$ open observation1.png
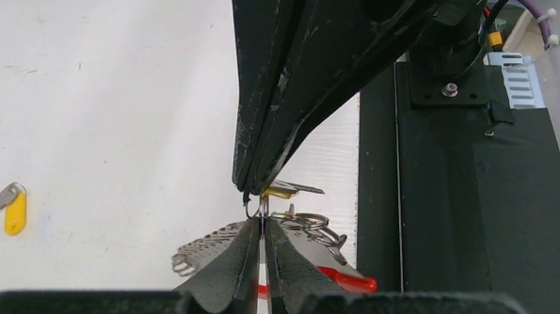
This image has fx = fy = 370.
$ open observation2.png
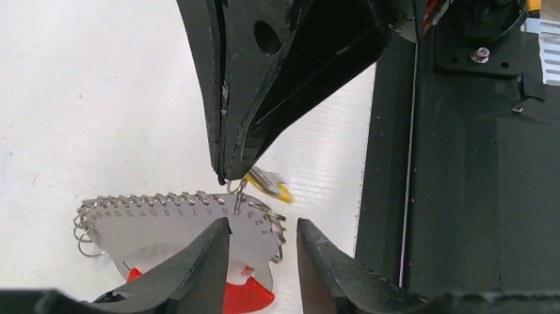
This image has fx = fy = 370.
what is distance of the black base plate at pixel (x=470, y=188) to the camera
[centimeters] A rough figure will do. 28 centimetres
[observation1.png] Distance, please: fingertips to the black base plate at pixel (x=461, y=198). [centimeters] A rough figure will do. 23 centimetres
